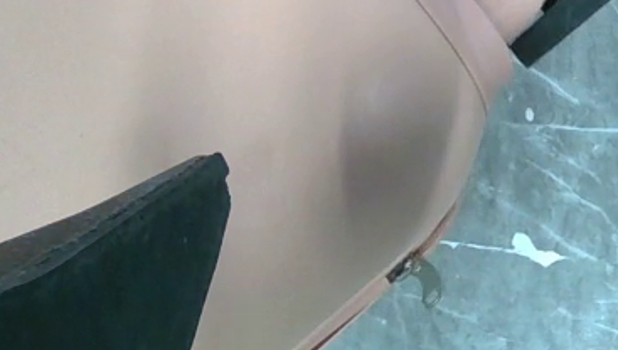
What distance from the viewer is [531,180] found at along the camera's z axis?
43.3 centimetres

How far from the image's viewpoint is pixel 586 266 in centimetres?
42.7

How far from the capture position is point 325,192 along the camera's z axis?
0.217m

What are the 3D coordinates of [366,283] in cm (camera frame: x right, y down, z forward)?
(1.8, 3.2, 22.2)

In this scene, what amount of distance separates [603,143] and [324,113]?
0.279 m

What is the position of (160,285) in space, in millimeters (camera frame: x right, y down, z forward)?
(-23, 17, 128)

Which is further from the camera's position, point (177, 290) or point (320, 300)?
point (320, 300)

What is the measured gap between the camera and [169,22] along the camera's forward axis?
0.219 m

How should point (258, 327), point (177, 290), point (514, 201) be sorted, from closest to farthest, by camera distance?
point (177, 290) < point (258, 327) < point (514, 201)

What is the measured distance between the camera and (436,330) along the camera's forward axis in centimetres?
43.2

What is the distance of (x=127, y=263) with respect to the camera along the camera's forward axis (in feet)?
0.378

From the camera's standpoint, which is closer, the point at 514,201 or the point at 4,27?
the point at 4,27

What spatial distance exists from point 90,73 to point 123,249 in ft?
0.385

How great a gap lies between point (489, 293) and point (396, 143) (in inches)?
9.59

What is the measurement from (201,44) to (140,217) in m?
0.108

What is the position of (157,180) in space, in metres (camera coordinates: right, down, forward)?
(-0.025, 0.001, 0.134)

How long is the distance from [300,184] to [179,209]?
85 mm

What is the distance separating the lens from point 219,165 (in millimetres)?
154

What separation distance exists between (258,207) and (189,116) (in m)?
0.033

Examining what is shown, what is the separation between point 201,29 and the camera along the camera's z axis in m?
0.218

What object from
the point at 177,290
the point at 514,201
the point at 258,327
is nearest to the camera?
the point at 177,290

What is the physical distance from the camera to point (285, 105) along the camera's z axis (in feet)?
0.710
